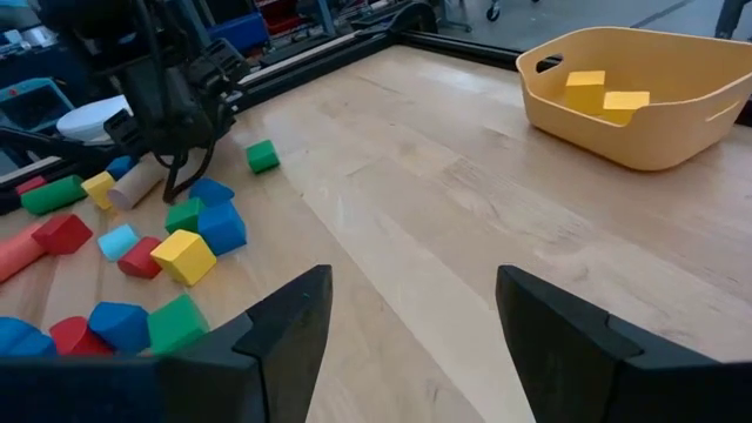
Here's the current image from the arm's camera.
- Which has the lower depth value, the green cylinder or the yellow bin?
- the yellow bin
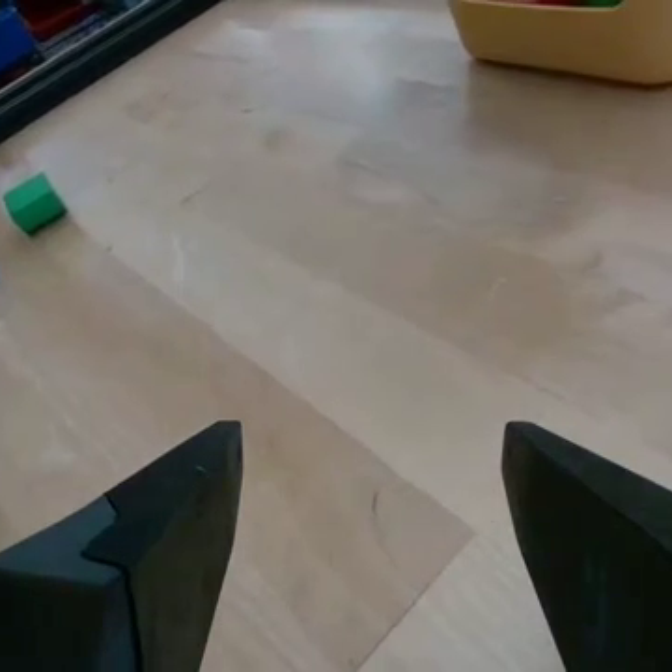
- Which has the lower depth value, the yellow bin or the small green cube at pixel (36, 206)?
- the yellow bin
